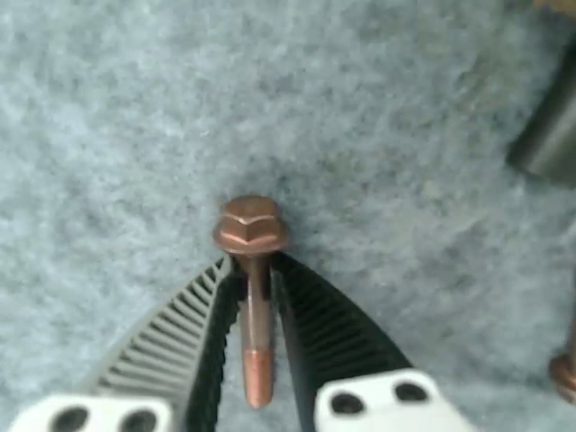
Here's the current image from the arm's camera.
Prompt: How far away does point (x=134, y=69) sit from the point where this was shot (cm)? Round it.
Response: 11 cm

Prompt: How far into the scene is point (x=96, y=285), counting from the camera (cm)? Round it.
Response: 14 cm

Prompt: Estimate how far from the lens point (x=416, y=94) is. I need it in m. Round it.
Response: 0.11 m

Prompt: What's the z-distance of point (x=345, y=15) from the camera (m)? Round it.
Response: 0.10 m

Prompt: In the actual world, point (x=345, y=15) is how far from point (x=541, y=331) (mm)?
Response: 128 mm

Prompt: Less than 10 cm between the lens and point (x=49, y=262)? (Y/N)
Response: N

